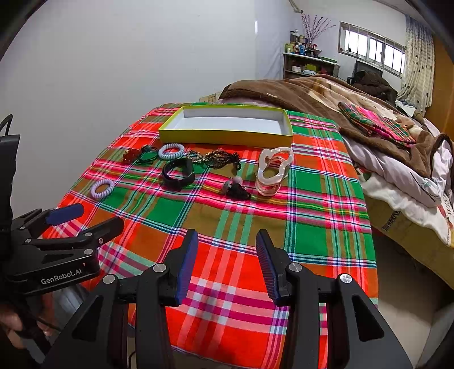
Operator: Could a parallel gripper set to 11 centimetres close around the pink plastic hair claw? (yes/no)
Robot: yes
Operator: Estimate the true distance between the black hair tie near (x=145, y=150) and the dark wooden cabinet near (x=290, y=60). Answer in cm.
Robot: 245.7 centimetres
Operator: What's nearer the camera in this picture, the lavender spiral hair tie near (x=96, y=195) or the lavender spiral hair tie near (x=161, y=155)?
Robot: the lavender spiral hair tie near (x=96, y=195)
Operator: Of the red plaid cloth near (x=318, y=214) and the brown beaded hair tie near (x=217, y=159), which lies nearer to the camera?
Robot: the red plaid cloth
